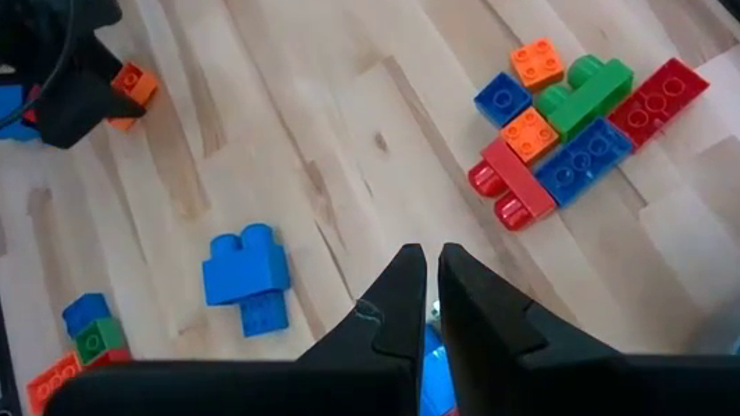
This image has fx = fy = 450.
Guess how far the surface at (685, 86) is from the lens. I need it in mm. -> 296 millimetres, roughly.
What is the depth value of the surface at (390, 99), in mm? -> The camera is 394 millimetres from the surface at (390, 99).
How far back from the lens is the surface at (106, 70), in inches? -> Maybe 18.6 inches.
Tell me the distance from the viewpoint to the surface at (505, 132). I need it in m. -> Close to 0.332 metres.
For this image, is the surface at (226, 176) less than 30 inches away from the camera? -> yes
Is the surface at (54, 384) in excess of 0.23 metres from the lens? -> yes
